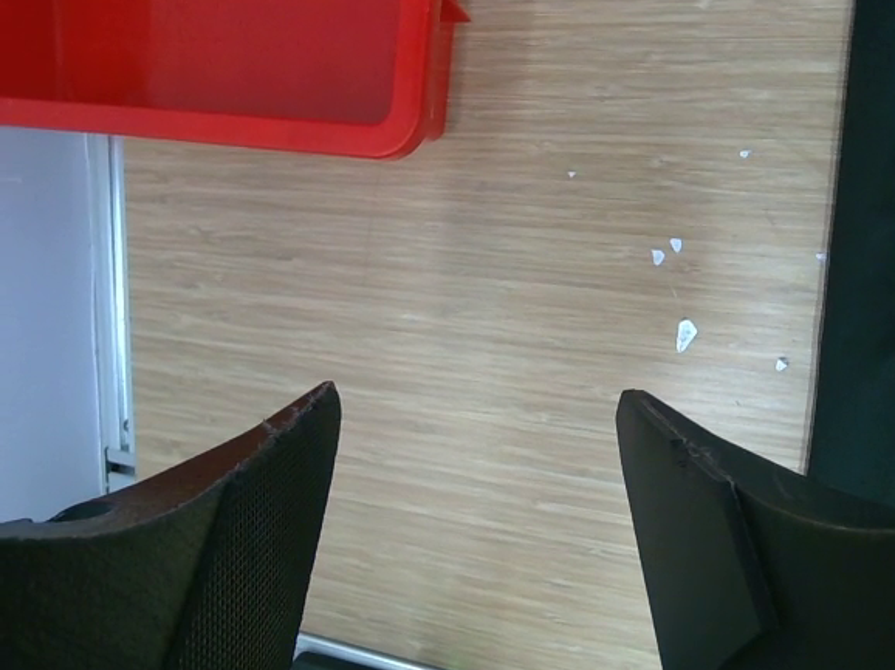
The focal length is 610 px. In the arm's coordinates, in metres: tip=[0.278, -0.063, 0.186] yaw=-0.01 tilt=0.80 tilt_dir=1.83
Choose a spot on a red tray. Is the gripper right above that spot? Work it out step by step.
Red tray: at (304, 53)
Going straight down, the gripper lands at: (574, 327)
Offset right in the image ≈ -0.149 m
Offset up in the image ≈ 0.148 m
Image right, in the arm's axes = (cos(yaw), sin(yaw)) = (cos(-0.01), sin(-0.01)) = (1.000, -0.010)
Image up, in the arm's axes = (-sin(yaw), cos(yaw)) = (0.010, 1.000)
Move = offset right × image right + offset up × image up = -0.149 × (1.000, -0.010) + 0.148 × (0.010, 1.000) = (-0.148, 0.149) m
New position = tip + move = (0.278, -0.063) + (-0.148, 0.149) = (0.130, 0.086) m
Distance to move = √((-0.148)² + 0.149²) = 0.210 m
Lined up (within 0.02 m)? 0.210 ≥ 0.02, so no
